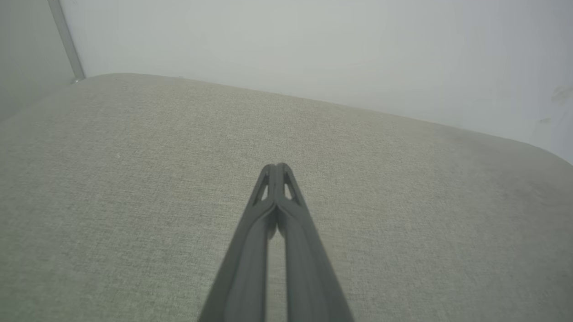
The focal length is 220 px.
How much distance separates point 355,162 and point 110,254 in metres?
0.269

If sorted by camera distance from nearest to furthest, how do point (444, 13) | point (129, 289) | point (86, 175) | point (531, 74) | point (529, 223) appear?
1. point (129, 289)
2. point (86, 175)
3. point (529, 223)
4. point (444, 13)
5. point (531, 74)

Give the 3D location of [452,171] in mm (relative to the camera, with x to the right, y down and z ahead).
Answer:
(243, 15, 323)

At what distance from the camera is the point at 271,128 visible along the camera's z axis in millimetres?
330

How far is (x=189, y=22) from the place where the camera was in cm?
52.5

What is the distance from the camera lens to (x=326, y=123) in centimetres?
37.6

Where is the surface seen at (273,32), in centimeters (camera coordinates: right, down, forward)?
(-3.3, -31.5, 53.3)

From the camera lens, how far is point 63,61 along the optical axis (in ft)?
1.797

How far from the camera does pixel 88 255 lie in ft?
0.538

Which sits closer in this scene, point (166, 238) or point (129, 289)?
point (129, 289)

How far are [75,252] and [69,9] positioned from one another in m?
0.677

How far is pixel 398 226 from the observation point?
0.233 meters

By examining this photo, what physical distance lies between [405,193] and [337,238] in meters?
0.117

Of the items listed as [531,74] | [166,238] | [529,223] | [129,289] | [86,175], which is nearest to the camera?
[129,289]

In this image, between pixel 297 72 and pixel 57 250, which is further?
pixel 297 72

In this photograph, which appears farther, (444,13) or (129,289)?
(444,13)

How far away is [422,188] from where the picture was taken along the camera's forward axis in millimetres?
283

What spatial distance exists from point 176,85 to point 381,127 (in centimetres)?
38.4

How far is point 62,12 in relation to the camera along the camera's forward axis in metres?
0.509

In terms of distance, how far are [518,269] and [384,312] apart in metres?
0.168

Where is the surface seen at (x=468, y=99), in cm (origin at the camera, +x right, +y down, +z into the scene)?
(52.2, -17.7, 62.2)

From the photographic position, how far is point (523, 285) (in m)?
0.210

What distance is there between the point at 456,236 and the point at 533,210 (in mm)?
165
